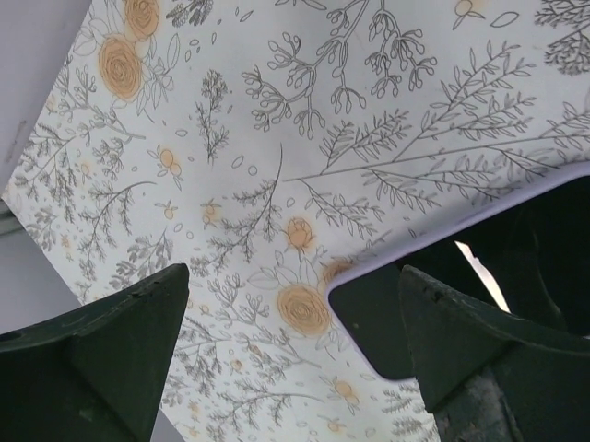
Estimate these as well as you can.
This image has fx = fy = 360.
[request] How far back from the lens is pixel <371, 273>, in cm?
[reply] 19.4 cm
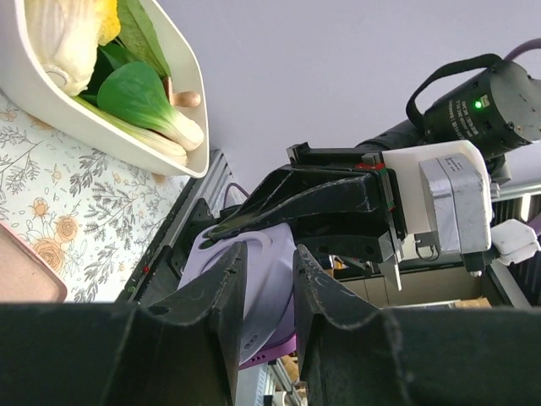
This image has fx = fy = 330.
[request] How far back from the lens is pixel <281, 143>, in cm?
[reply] 85.5 cm
